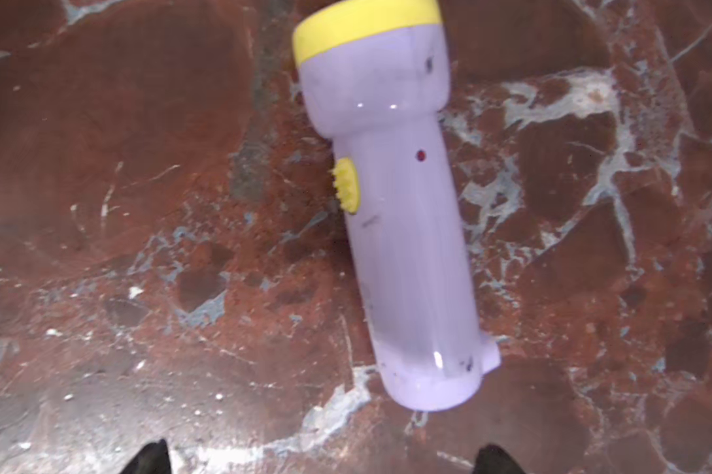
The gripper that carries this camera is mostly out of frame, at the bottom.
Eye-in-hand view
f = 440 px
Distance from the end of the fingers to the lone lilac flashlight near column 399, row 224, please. 67 millimetres
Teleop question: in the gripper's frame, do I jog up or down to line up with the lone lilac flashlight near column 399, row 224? up
